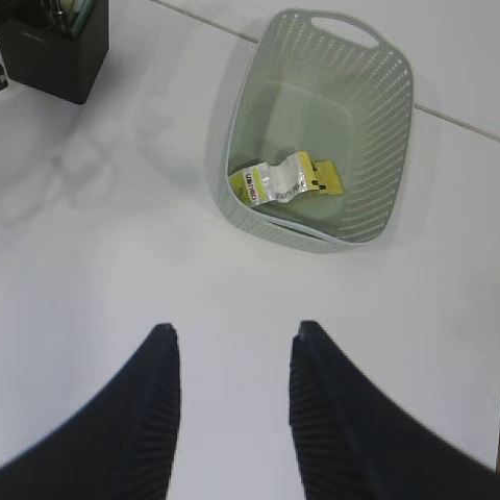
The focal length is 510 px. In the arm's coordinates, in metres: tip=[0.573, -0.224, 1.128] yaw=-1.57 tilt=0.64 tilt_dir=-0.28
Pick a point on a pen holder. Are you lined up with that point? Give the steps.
Pen holder: pixel (59, 65)
Spot straight below the gripper: (149, 329)
Gap right in the picture ≈ -0.081 m
Gap up in the picture ≈ 0.222 m
Picture right, in the arm's axes = (cos(yaw), sin(yaw)) = (cos(-1.57), sin(-1.57)) = (0.001, -1.000)
Picture up, in the arm's axes = (-sin(yaw), cos(yaw)) = (1.000, 0.001)
Move = gap right × picture right + gap up × picture up = -0.081 × (0.001, -1.000) + 0.222 × (1.000, 0.001) = (0.222, 0.081) m
Target = tip + move = (0.573, -0.224) + (0.222, 0.081) = (0.795, -0.143) m
Distance to move = √(0.222² + 0.081²) = 0.236 m
Lined up (within 0.02 m)? 0.236 ≥ 0.02, so no
